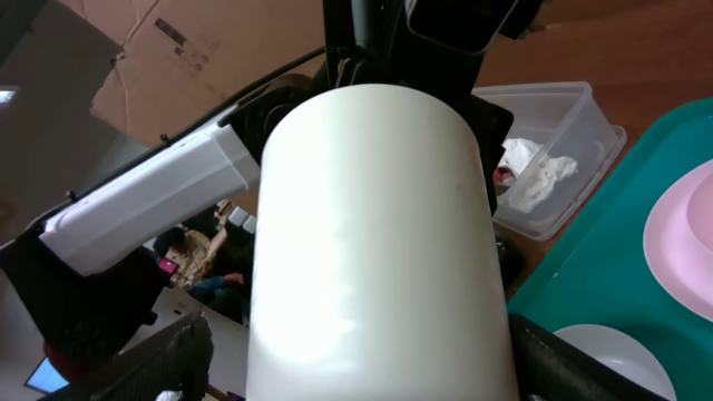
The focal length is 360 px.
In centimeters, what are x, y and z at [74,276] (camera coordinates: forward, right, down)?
(29.1, -22.7, 6.3)

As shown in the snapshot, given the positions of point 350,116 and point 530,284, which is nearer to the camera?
point 350,116

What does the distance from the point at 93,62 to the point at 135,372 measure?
3.850 metres

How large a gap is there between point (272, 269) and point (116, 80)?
899 millimetres

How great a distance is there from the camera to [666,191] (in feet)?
1.275

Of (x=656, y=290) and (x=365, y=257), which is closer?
(x=365, y=257)

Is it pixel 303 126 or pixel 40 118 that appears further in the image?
pixel 40 118

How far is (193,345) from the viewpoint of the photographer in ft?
0.279

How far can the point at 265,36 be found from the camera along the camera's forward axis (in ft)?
2.722

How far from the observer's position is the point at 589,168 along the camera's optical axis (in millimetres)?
471

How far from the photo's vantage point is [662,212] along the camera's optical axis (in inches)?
14.20

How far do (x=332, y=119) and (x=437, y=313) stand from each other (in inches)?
2.07

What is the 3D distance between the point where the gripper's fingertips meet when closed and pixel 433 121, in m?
0.059

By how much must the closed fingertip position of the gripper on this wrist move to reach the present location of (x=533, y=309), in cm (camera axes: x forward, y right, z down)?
(33.7, 21.6, 9.7)

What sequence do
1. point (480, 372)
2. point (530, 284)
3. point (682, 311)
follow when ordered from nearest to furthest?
1. point (480, 372)
2. point (682, 311)
3. point (530, 284)

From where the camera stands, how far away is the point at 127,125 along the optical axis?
810 mm

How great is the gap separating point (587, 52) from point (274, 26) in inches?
25.32

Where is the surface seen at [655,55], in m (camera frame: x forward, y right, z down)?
(0.514, 0.434, -0.207)

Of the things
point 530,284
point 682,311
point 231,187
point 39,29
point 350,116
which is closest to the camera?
point 350,116

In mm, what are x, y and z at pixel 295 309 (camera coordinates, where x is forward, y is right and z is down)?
(74, -12, 23)

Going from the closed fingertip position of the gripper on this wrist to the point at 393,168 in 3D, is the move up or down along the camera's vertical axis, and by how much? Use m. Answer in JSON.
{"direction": "up", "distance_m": 0.042}

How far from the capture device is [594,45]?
24.93 inches

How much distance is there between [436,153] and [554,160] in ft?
1.321

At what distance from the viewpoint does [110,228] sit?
284 mm

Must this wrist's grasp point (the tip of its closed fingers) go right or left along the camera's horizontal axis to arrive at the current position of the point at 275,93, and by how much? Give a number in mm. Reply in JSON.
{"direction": "left", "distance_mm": 52}

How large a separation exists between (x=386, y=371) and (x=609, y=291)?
41.0 centimetres

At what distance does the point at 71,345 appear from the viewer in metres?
0.304
